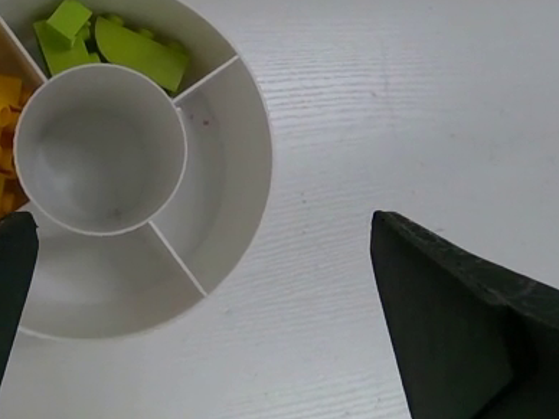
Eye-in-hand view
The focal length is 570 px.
- What direction, left or right, puts the gripper in line with the small lime-green lego at (133, 49)?
- Left!
- What direction, left or right, puts the gripper in line with the white bowl at (110, 280)?
- Left!
- Suppose you drive the end effector forward by 3.4 cm. Would you still come up short of the white bowl at (110, 280)?
- Yes.
- Depth of the small lime-green lego at (133, 49) from the viewer?
- About 26.4 cm.
